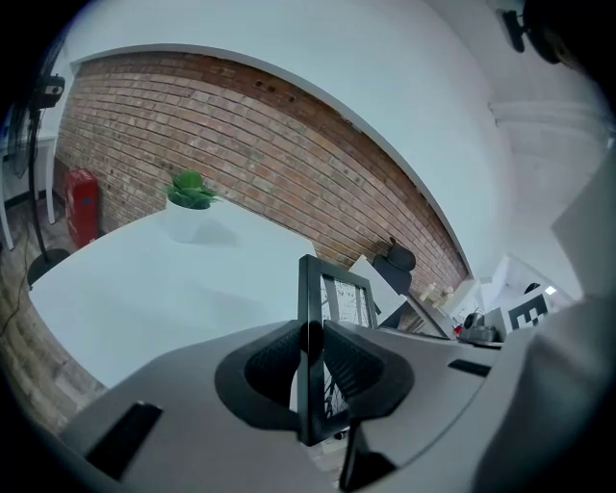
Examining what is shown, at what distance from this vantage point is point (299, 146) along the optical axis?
2.162 ft

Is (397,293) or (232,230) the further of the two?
(397,293)

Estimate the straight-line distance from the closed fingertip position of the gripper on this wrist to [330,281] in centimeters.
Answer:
3.4

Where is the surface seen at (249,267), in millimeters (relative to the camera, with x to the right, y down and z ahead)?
(-159, 52, 370)

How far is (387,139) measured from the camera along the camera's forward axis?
0.580m

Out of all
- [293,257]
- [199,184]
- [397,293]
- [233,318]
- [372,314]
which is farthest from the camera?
[397,293]

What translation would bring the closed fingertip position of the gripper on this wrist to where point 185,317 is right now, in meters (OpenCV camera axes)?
(-0.202, 0.056, 0.064)

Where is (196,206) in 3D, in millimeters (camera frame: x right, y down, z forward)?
(-257, -94, 277)

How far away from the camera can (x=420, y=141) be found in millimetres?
594

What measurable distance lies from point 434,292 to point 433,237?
2.397 ft

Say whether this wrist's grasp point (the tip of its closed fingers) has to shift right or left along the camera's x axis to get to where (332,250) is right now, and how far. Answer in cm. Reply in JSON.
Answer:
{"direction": "right", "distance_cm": 14.4}

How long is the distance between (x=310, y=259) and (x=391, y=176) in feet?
3.132

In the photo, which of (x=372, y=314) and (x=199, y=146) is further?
(x=199, y=146)

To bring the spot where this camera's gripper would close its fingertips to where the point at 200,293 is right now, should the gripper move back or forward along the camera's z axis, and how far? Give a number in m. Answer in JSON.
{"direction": "forward", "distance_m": 0.115}

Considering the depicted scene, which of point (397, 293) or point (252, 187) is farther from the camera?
point (397, 293)

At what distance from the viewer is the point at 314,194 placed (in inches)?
30.59

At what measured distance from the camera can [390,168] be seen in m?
0.769

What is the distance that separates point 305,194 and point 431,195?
0.824 meters

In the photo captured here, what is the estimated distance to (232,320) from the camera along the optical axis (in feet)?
0.728

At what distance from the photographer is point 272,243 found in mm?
569

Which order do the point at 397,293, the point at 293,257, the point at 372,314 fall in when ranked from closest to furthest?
the point at 372,314 → the point at 293,257 → the point at 397,293

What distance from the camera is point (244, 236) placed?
19.46 inches

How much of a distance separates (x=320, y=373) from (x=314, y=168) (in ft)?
2.672

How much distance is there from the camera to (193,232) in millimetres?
301

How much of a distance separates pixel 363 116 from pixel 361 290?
0.781 meters

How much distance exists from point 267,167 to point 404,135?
2.465 feet

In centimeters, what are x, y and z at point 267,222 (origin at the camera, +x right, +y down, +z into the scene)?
(-22.1, -12.9, 73.5)
